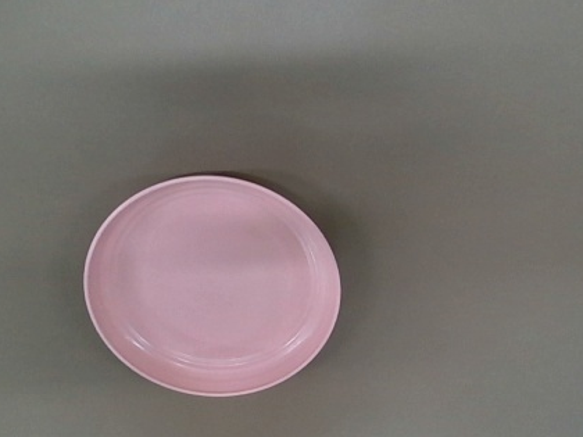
the spot at pixel (304, 375) depth - 48 cm
viewer distance to the spot at pixel (79, 149) - 39 cm
the spot at pixel (250, 144) z-depth - 40 cm
depth at the spot at pixel (573, 384) - 50 cm
